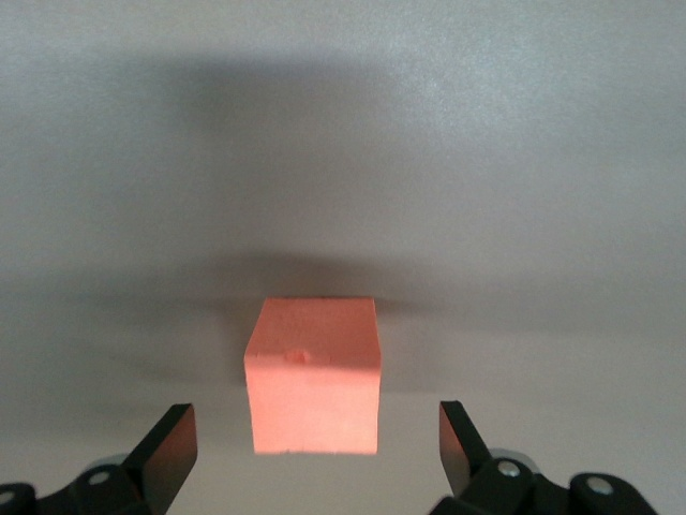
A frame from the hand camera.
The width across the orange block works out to 6.0cm.
